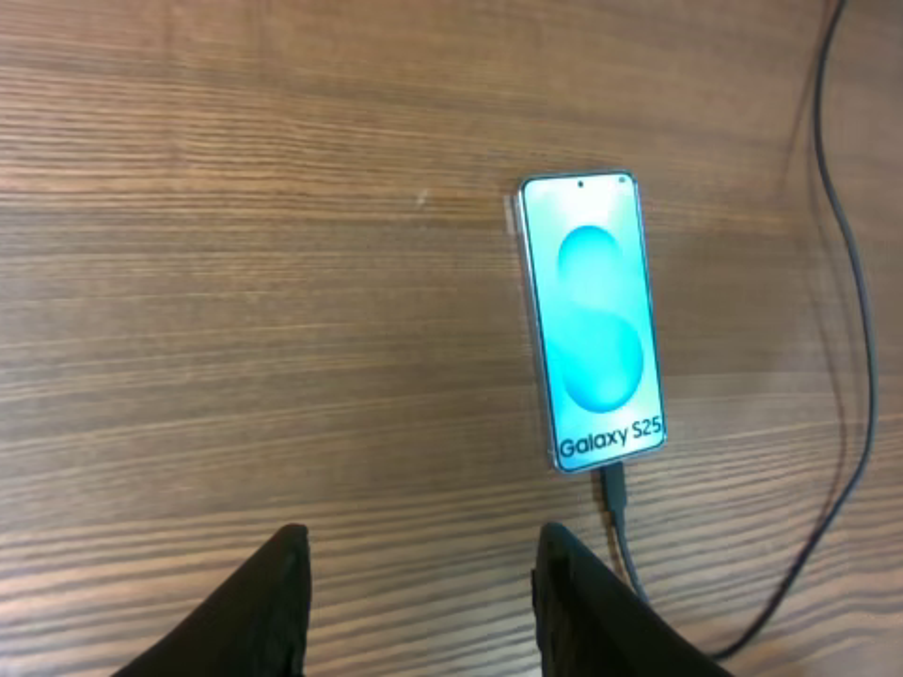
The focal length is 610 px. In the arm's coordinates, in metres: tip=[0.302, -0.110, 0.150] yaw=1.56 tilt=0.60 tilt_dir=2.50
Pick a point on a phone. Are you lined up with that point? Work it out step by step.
Phone: pixel (580, 207)
Going straight down, the gripper lands at: (271, 427)
Error right in the image ≈ 0.147 m
Error up in the image ≈ 0.104 m
Image right, in the arm's axes = (cos(yaw), sin(yaw)) = (cos(1.56), sin(1.56)) = (0.011, 1.000)
Image up, in the arm's axes = (-sin(yaw), cos(yaw)) = (-1.000, 0.011)
Move = error right · image right + error up · image up = 0.147 · (0.011, 1.000) + 0.104 · (-1.000, 0.011) = (-0.102, 0.148) m
Target = tip + move = (0.302, -0.110) + (-0.102, 0.148) = (0.200, 0.038) m
Distance to move = √((-0.102)² + 0.148²) = 0.180 m
Lined up (within 0.02 m)? 0.180 ≥ 0.02, so no
